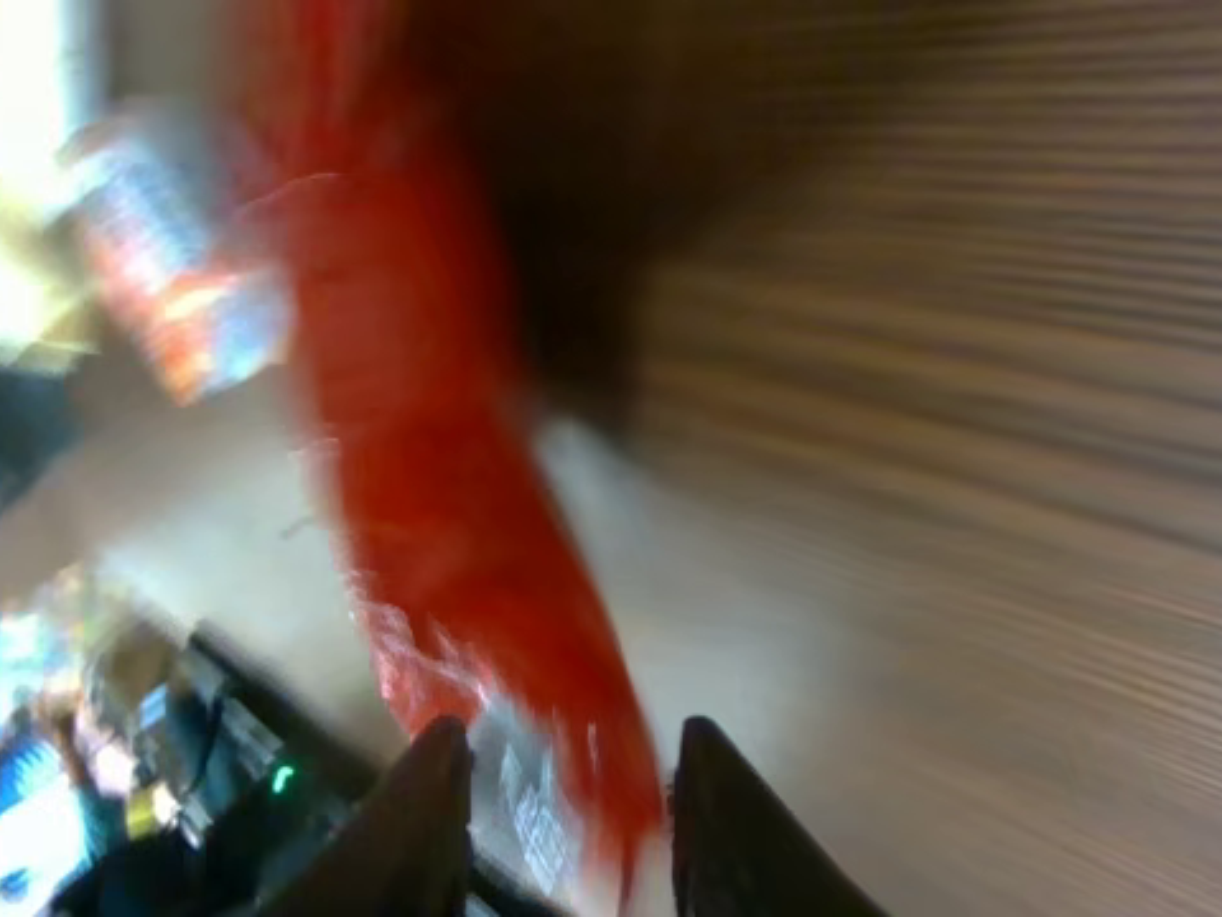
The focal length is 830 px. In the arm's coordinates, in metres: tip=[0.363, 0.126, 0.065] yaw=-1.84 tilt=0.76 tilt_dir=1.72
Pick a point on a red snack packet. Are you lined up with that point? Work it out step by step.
Red snack packet: pixel (479, 607)
Spot straight below the gripper: (860, 448)
Offset right in the image: about -0.043 m
Offset up in the image: about -0.033 m
Image right, in the arm's axes = (cos(yaw), sin(yaw)) = (cos(-1.84), sin(-1.84)) = (-0.266, -0.964)
Image up, in the arm's axes = (-sin(yaw), cos(yaw)) = (0.964, -0.266)
Move = offset right * image right + offset up * image up = -0.043 * (-0.266, -0.964) + (-0.033) * (0.964, -0.266) = (-0.020, 0.050) m
New position = tip + move = (0.363, 0.126) + (-0.020, 0.050) = (0.343, 0.176) m
Length of the move = sqrt((-0.020)^2 + 0.050^2) = 0.054 m
Lined up (within 0.02 m)? 0.054 >= 0.02, so no
